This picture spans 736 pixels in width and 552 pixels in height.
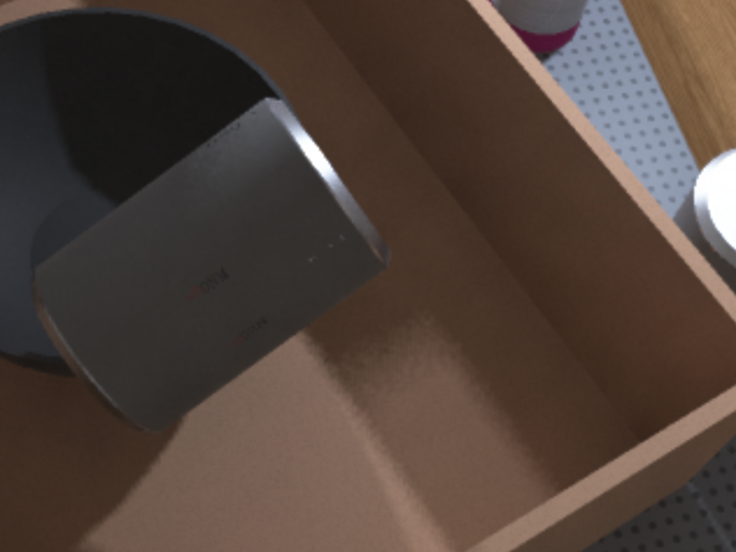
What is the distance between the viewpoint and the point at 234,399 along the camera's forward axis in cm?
55.3

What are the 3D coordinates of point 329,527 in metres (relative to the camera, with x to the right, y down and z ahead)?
(-0.017, 0.109, 0.529)

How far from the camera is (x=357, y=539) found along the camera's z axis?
528 millimetres

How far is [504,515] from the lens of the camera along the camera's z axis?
541 millimetres

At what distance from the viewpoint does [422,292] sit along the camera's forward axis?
0.59m

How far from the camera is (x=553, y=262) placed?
0.56 metres

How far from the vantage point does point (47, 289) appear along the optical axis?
16.41 inches

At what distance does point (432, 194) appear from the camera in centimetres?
62.2

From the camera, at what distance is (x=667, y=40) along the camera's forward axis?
160.5 cm

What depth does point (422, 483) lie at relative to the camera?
0.54 m

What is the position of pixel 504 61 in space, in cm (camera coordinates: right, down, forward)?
(5.8, -9.0, 52.7)
